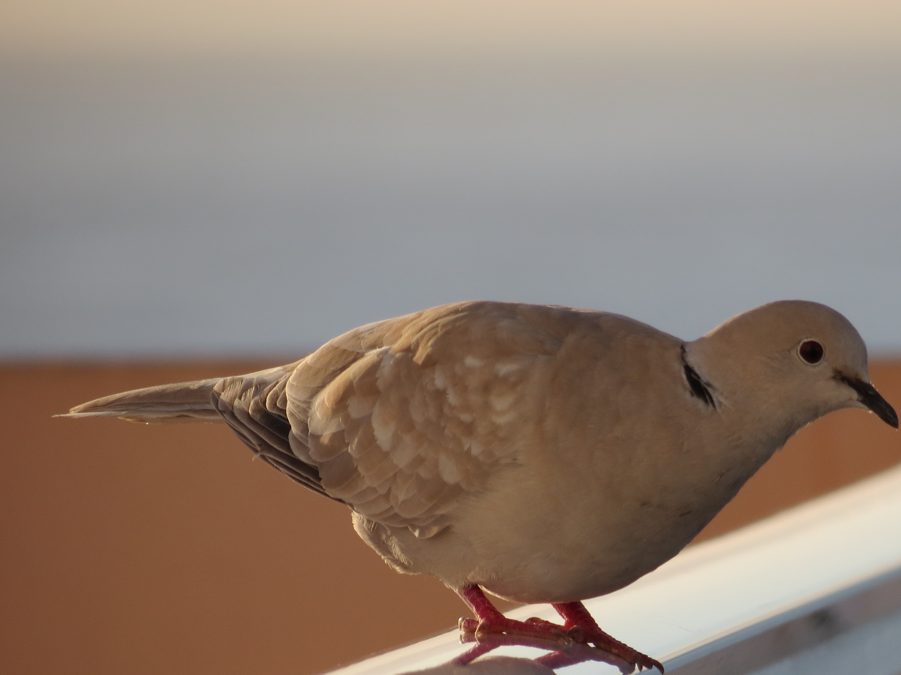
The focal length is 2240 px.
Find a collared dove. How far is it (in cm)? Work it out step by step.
Position in the image: (537, 443)
Edges: (77, 411), (893, 424)
Apparent size = sqrt((893 - 77)^2 + (424 - 411)^2) = 816 px
True size ≈ 30.0 cm
Distance = focal length * true size / apparent size = 2240 * 30.0 / 816 = 82.4 cm
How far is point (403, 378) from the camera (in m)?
0.87
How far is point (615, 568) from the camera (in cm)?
81.0
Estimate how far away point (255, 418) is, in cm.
93.8
